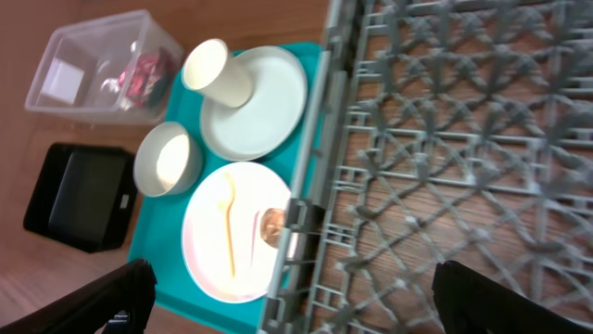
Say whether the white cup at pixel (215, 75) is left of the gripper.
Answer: yep
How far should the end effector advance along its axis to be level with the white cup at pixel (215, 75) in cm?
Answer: 35.7
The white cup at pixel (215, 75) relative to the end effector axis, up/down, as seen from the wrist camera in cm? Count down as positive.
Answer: -1.2
